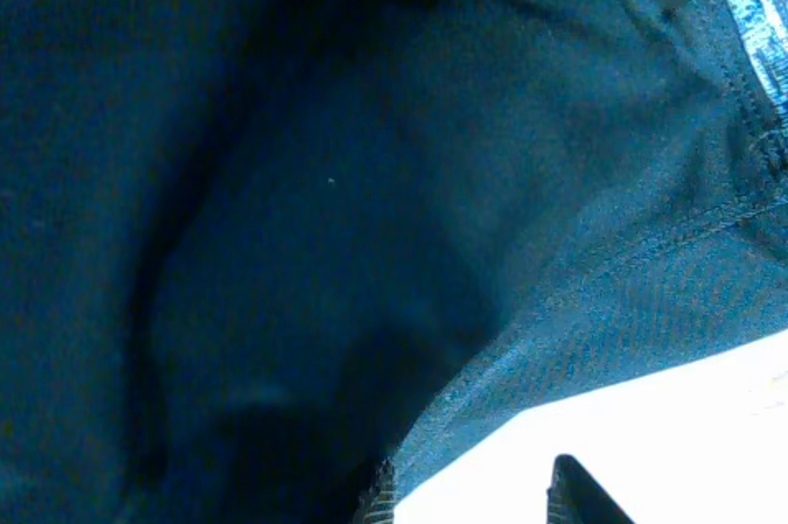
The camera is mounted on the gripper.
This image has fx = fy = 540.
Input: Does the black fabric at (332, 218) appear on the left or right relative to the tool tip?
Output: left
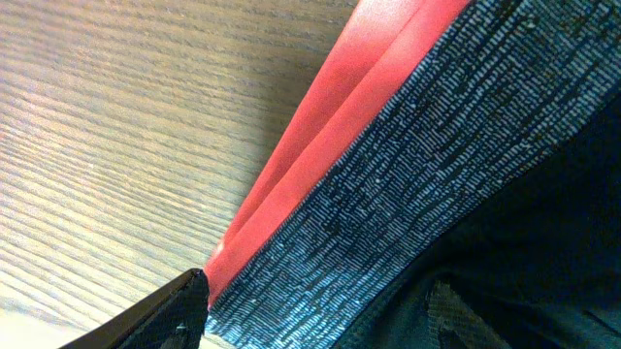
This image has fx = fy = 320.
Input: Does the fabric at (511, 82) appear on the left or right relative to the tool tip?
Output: right
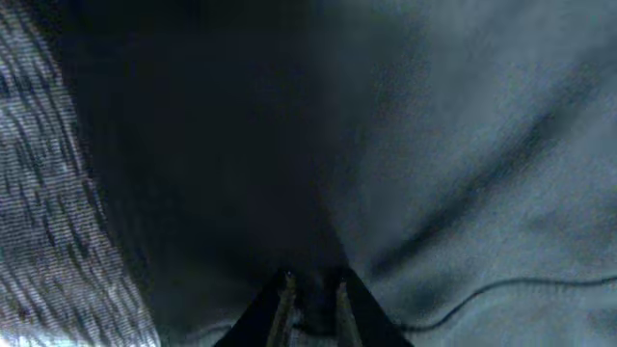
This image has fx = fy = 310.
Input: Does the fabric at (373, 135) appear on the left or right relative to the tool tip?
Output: right
